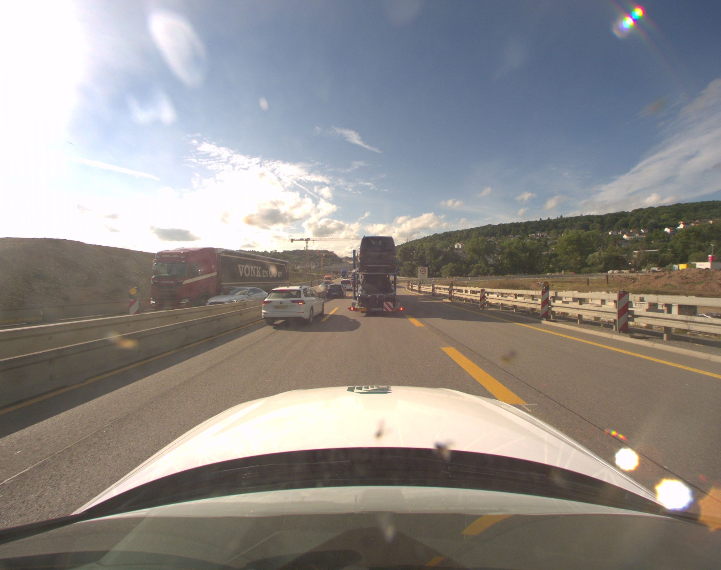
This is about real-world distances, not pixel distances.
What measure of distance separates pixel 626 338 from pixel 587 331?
1155 mm

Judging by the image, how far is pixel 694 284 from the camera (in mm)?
52001

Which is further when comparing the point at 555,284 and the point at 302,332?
the point at 555,284

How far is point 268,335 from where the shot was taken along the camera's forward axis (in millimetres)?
8484

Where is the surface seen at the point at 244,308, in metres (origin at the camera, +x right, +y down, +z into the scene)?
(-5.31, 1.07, 11.82)

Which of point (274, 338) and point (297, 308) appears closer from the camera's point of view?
point (274, 338)

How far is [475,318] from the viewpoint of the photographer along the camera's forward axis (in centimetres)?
1139

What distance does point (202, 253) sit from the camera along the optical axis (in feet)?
55.3

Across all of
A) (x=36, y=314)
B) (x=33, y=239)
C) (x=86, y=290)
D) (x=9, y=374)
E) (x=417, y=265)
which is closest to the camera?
(x=9, y=374)

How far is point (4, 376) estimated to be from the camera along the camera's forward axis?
138 inches

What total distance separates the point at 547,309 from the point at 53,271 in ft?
94.0

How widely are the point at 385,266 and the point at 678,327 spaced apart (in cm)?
935

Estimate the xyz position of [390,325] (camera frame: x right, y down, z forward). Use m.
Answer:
(0.90, 1.50, 9.69)

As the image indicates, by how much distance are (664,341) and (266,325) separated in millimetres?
11091

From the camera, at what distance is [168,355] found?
6.03m

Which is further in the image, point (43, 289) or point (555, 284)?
point (555, 284)

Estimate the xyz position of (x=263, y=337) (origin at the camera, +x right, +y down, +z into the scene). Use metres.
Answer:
(-3.06, 1.60, 8.08)

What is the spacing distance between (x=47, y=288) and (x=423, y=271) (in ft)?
110

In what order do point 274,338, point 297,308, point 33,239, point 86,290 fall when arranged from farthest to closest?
1. point 33,239
2. point 86,290
3. point 297,308
4. point 274,338

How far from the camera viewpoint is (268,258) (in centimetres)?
2590

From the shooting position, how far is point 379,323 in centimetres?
1013

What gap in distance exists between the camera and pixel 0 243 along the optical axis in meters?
17.9

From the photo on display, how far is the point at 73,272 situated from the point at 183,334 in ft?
66.3
